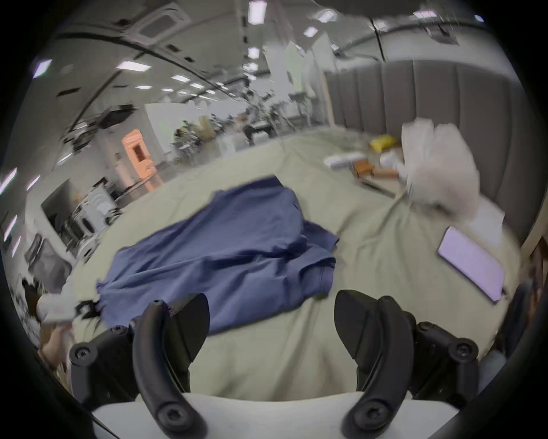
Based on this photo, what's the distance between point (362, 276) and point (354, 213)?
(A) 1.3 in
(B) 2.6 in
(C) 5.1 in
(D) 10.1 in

(C) 5.1 in

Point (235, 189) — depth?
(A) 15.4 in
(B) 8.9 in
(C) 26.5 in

(A) 15.4 in

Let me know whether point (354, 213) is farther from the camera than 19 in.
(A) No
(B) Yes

(A) No

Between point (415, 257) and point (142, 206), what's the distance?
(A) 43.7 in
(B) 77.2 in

(A) 43.7 in

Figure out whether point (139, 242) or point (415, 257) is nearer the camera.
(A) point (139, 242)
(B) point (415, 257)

(B) point (415, 257)

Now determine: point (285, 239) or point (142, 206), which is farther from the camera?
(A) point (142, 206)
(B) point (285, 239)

(A) point (142, 206)

